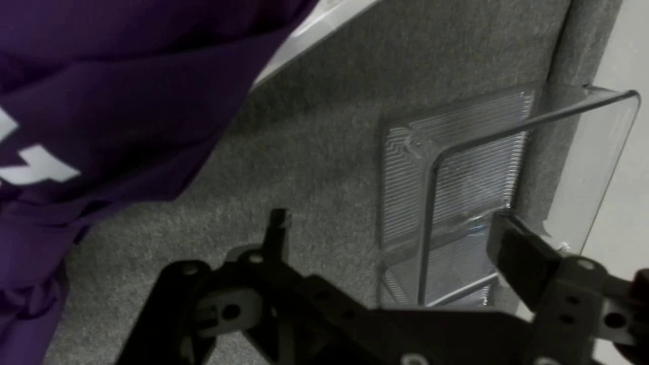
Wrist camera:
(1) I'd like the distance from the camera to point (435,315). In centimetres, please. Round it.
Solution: Depth: 9 centimetres.
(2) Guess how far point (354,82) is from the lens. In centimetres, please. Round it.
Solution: Roughly 19 centimetres from the viewpoint.
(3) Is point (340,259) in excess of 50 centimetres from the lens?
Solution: nope
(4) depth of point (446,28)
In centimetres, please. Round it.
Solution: Estimated at 19 centimetres.
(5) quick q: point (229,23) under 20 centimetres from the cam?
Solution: yep
